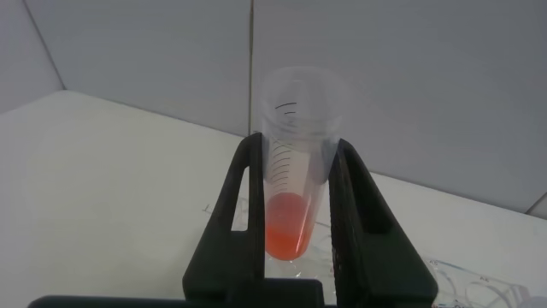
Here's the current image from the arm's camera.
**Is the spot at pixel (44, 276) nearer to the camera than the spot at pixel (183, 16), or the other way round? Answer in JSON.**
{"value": "spot at pixel (44, 276)"}

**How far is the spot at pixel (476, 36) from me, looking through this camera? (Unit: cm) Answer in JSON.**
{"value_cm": 27.3}

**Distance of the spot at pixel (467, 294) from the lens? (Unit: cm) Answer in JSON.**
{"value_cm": 27.2}

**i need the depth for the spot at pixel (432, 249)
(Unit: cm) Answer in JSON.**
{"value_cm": 31.2}

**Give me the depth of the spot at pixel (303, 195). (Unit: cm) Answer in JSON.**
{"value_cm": 12.3}

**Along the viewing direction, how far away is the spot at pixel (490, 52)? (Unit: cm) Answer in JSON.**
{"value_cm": 27.7}

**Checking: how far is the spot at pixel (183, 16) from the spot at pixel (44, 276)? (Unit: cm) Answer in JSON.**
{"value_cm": 33.7}

